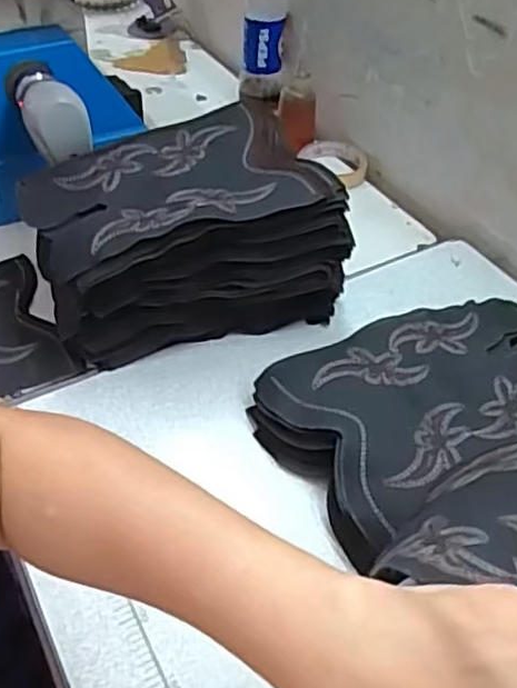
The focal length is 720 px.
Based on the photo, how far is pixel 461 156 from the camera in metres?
0.785

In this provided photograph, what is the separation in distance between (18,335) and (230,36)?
903 millimetres

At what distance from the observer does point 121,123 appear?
2.670 feet

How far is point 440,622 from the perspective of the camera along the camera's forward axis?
0.273 m

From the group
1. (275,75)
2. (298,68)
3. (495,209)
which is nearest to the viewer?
(495,209)

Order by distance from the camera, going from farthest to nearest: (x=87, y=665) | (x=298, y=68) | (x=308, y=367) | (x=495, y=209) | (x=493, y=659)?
(x=298, y=68) > (x=495, y=209) > (x=308, y=367) > (x=87, y=665) > (x=493, y=659)

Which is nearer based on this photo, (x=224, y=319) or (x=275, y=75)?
(x=224, y=319)

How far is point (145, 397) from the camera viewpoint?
64.4cm

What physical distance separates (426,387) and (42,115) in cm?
43.3

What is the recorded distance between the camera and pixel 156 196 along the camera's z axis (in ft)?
2.055

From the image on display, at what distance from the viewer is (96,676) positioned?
1.577ft

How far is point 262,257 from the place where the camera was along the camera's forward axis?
62.1cm

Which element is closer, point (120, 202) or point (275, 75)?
point (120, 202)

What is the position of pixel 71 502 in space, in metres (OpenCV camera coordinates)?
(-0.086, 0.072, 0.337)

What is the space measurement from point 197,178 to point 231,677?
396 mm

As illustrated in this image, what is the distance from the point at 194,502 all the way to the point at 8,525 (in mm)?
99

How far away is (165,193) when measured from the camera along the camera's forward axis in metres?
0.628

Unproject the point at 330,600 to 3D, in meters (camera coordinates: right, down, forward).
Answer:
(0.026, 0.093, 0.276)

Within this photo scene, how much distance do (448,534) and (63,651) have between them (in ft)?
0.905

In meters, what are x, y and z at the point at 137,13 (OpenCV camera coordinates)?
(-0.220, -0.600, 1.250)

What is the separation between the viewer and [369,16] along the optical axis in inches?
32.80

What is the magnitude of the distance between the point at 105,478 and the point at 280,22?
30.11 inches

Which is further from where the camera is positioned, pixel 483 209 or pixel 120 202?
pixel 483 209
